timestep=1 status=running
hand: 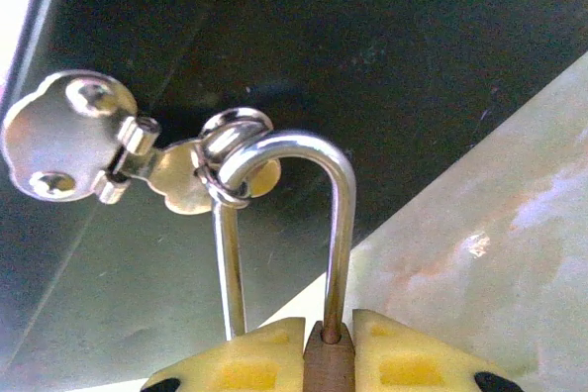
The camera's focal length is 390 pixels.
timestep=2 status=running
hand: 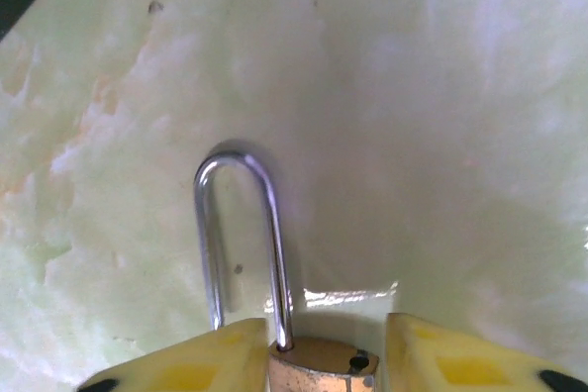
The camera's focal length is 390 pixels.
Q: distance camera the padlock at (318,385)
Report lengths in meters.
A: 0.093 metres
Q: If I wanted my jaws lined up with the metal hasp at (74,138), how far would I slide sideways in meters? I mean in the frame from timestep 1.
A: 0.039 metres left
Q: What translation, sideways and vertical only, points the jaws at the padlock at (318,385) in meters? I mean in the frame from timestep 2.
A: 0.002 metres left; 0.012 metres down
